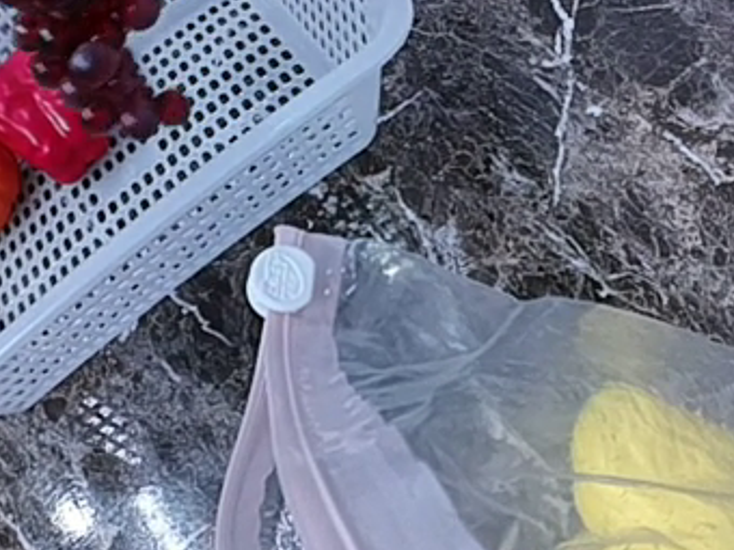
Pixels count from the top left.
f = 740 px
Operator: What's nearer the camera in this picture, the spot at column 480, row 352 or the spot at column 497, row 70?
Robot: spot at column 480, row 352
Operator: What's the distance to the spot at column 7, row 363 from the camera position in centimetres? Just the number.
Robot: 33.2
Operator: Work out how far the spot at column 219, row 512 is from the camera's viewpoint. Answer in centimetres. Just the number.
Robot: 34.2
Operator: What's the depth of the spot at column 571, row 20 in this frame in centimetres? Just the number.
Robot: 41.6
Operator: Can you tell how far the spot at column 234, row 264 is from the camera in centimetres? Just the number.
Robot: 41.1
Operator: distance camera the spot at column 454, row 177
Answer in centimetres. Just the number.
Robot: 39.5
